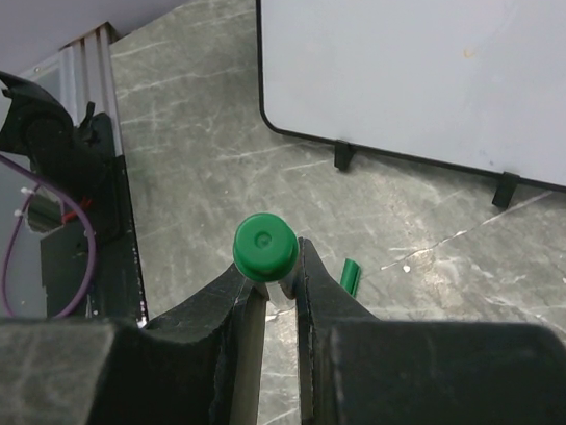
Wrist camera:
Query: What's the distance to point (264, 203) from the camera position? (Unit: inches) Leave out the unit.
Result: 17.0
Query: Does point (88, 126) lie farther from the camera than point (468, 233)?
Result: Yes.
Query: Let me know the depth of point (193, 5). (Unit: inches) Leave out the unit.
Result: 24.2
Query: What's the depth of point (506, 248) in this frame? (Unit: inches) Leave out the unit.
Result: 13.2
